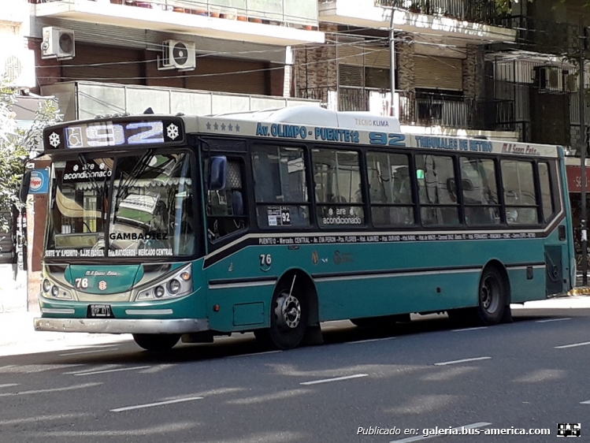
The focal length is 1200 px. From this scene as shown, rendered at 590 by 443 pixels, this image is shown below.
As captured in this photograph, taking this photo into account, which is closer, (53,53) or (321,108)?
(321,108)

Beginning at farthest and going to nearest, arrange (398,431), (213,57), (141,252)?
(213,57) → (141,252) → (398,431)

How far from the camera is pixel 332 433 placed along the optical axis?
898cm

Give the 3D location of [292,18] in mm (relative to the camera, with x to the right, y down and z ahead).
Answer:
(-59, -5082, 30031)

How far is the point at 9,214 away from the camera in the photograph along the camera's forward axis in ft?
76.8

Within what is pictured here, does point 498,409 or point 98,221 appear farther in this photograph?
point 98,221

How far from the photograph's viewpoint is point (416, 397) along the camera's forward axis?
10805 mm

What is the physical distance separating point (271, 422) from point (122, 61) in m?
18.9

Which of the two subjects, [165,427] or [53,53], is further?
[53,53]

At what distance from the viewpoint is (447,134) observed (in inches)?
1389

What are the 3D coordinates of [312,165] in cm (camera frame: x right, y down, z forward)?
(23, -74, 1608)

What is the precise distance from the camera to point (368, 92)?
33376 millimetres

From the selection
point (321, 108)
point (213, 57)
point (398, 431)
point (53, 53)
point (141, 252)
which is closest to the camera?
point (398, 431)

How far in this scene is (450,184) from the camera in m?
18.8

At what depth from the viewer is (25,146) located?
20545mm

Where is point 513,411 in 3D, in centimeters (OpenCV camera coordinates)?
(182, 158, 994)

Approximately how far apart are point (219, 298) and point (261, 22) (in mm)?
15952

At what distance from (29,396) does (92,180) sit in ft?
13.4

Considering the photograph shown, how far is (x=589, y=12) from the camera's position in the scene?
137ft

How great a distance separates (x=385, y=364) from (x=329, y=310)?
2716 mm

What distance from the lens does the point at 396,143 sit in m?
17.7

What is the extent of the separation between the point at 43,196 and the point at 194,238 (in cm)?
1177

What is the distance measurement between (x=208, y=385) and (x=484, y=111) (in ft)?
89.8
